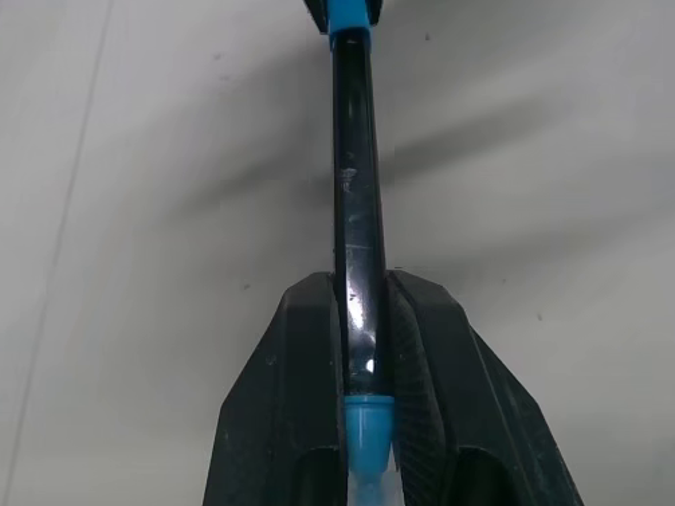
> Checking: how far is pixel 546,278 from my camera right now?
It's roughly 14.0 centimetres from the lens.
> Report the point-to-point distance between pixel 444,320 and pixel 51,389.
Best guess: 19.7 centimetres.
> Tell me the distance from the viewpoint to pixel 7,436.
About 21.5 centimetres.
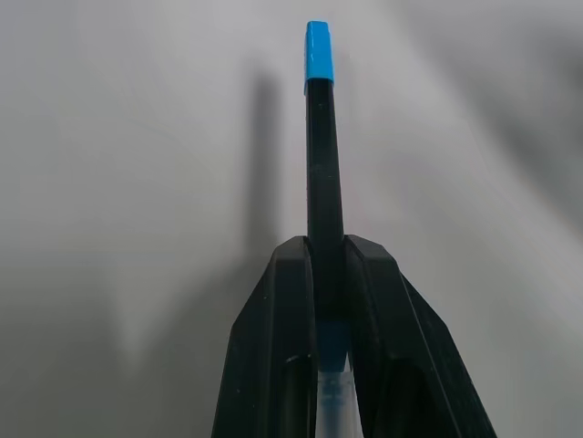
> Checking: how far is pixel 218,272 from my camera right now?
It's roughly 11.4 centimetres from the lens.
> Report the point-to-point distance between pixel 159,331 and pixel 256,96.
Best guess: 10.0 centimetres.
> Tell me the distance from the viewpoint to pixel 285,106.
About 15.0 centimetres.
